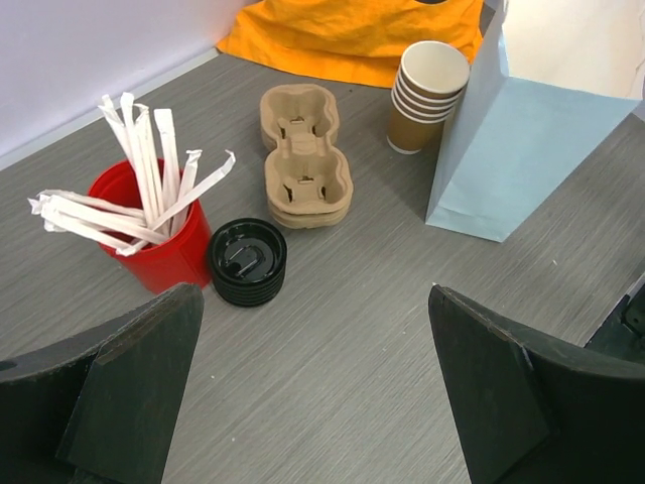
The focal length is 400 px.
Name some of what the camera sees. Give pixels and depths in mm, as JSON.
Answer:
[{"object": "brown pulp cup-carrier tray", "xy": [302, 161], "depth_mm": 520}, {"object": "light blue paper bag", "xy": [524, 131], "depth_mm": 374}]

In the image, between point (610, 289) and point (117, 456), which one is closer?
point (117, 456)

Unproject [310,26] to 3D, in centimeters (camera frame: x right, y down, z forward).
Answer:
(-1.9, -33.4, 60.4)

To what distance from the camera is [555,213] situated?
1.959ft

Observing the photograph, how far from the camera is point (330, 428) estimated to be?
45.4 cm

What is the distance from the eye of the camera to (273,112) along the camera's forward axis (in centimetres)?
56.1

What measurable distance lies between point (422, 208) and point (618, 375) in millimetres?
532

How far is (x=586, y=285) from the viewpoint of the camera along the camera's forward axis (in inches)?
21.79

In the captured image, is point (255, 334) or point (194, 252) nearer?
point (194, 252)

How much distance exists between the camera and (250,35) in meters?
0.645

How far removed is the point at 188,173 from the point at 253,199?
198 mm

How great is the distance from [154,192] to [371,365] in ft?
1.046

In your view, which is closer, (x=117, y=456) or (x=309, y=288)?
(x=117, y=456)

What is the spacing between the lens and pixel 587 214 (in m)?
0.601

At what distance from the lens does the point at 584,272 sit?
1.843 feet

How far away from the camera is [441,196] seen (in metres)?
0.500

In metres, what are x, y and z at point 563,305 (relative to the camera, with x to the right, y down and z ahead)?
(0.331, 0.084, 0.539)

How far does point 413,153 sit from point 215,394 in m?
0.443
